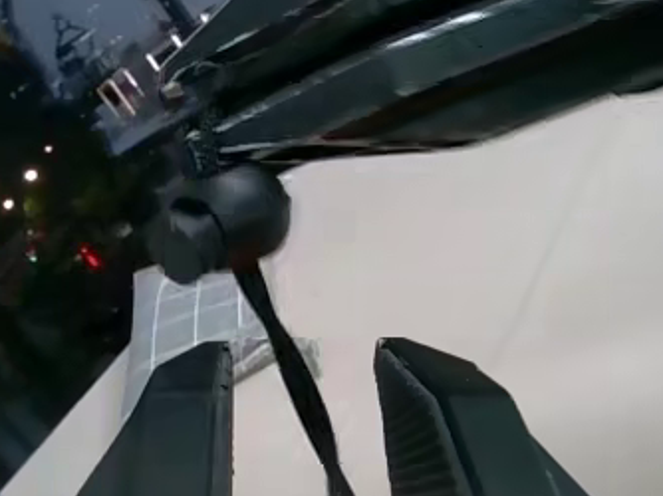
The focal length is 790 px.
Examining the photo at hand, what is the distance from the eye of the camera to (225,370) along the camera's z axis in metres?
0.088

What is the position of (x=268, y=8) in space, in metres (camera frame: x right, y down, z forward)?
(-0.008, -0.030, 0.101)

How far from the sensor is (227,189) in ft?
0.342

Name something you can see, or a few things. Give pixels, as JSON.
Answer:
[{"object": "dark cord", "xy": [308, 427]}]

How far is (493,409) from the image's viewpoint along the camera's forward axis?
79 mm

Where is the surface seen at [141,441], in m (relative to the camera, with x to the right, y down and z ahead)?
(-0.018, 0.018, 0.071)

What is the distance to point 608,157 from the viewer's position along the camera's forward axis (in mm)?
485

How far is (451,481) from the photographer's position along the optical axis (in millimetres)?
70

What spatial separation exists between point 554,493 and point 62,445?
1.905ft

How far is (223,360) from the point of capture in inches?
3.54

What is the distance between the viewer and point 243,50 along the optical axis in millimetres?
104

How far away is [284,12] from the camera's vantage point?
0.100 meters
